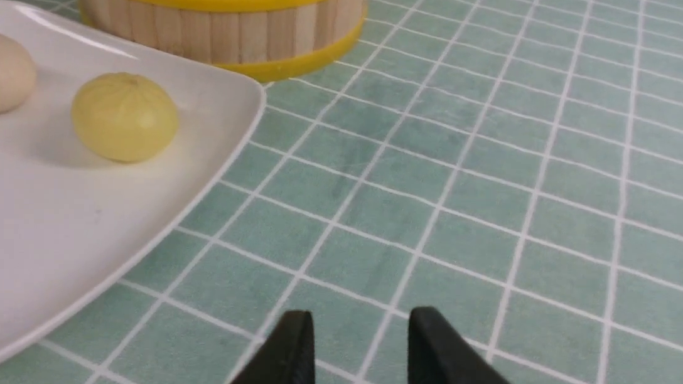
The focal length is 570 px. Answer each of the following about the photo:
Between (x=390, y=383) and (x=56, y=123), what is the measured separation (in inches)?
9.57

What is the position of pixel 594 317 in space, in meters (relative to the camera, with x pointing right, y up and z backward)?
(0.122, -0.060, -0.274)

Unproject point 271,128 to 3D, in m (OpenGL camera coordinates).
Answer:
(-0.045, 0.040, -0.362)

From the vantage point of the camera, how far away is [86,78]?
36.9 centimetres

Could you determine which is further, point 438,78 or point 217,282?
point 438,78

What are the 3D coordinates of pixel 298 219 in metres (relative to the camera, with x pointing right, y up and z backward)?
(-0.023, -0.015, -0.304)

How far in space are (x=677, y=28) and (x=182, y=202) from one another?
1.618 feet

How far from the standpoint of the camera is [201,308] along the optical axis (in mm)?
255

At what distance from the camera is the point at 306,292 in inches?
10.56

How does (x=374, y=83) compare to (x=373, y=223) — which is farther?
(x=374, y=83)

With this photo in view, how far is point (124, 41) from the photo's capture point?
380 mm

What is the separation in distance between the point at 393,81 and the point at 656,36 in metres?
0.272

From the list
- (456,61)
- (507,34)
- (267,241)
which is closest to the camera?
(267,241)

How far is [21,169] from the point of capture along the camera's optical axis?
0.999ft

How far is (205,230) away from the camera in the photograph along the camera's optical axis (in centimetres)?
29.1

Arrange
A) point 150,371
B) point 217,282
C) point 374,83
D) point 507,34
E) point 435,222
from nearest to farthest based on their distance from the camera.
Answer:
point 150,371
point 217,282
point 435,222
point 374,83
point 507,34

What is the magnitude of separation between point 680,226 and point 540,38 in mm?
226

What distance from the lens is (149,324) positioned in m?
0.247

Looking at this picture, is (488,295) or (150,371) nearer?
(150,371)

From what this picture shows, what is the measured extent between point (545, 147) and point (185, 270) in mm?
242

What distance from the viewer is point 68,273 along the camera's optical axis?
25.7 centimetres

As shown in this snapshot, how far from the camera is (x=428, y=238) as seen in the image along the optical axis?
30.3 cm

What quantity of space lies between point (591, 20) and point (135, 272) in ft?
1.529
